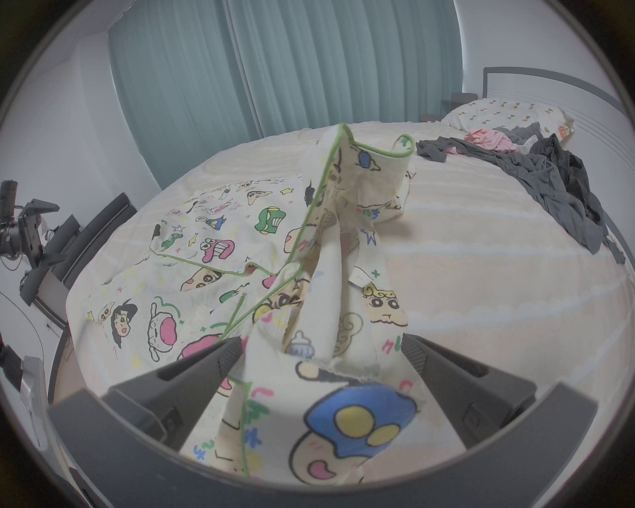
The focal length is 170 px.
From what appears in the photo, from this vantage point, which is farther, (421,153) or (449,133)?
(449,133)

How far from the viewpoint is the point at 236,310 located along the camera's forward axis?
0.441 ft

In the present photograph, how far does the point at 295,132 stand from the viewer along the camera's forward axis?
0.928 m

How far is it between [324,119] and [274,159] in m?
1.023

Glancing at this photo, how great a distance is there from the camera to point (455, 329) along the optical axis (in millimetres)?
98

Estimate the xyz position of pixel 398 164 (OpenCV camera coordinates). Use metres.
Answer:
(0.056, -0.061, 0.102)

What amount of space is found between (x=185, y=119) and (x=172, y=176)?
2.392ft

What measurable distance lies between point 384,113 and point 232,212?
1.440 m

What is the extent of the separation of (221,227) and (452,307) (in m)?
0.306

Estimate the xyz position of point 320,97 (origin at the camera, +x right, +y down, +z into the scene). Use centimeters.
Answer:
(3.0, -118.6, 101.0)

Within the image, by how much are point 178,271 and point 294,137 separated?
0.849 m

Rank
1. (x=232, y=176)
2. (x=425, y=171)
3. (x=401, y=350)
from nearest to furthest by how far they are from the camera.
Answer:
1. (x=401, y=350)
2. (x=425, y=171)
3. (x=232, y=176)

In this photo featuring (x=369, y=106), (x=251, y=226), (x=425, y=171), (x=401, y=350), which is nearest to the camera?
(x=401, y=350)

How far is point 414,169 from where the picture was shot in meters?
0.274

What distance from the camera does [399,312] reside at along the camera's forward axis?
11.6 cm

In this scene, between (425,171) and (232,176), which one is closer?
(425,171)

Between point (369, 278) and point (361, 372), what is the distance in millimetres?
74

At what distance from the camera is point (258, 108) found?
108.5cm

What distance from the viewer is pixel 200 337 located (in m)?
0.118

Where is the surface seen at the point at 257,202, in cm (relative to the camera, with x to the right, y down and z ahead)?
(-9.5, -8.3, 26.2)

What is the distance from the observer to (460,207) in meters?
0.185

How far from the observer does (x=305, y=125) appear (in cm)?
118.0

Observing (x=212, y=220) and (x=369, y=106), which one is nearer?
(x=212, y=220)
